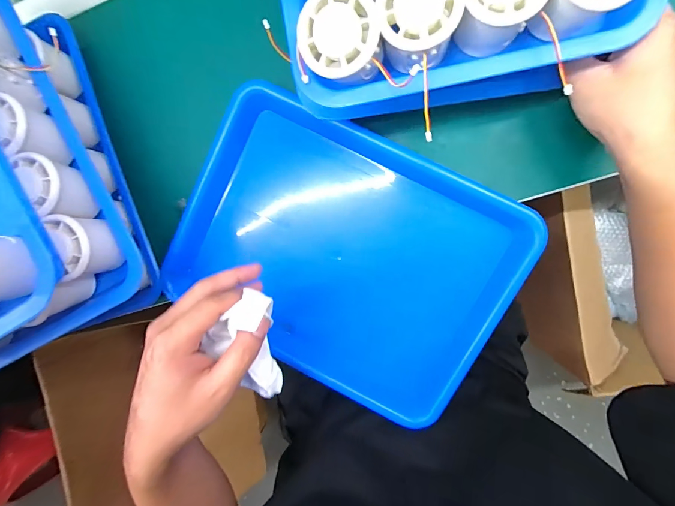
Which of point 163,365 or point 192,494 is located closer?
point 163,365

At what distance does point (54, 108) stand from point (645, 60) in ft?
1.58

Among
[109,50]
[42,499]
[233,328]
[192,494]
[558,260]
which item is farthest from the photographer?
[42,499]

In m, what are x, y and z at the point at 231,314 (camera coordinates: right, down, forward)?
(-0.081, 0.047, 0.259)

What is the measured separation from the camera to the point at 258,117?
14.36 inches

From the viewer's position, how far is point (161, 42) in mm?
422

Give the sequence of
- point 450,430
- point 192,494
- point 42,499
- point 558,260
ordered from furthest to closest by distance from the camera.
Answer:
point 42,499 > point 558,260 > point 450,430 > point 192,494

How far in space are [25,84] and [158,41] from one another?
0.541 feet

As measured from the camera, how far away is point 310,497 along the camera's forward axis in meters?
0.31

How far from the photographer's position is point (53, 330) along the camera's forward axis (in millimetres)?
330

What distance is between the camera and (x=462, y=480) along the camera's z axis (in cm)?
28.9

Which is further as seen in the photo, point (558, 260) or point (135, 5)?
point (558, 260)

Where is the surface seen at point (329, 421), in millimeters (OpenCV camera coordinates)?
(-10, 199, 403)

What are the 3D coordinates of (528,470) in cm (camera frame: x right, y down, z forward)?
(15.7, 17.9, 28.1)

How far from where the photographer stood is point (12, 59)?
307 mm

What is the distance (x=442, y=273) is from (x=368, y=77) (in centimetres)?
20.9

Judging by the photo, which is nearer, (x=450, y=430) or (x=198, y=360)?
(x=198, y=360)

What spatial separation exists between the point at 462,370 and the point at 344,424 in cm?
14.6

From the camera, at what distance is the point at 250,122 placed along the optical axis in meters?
0.36

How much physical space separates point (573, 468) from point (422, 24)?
0.35m

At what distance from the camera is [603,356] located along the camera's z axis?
62.2 cm

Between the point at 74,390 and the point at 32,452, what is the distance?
174mm

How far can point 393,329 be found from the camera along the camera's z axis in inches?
14.95
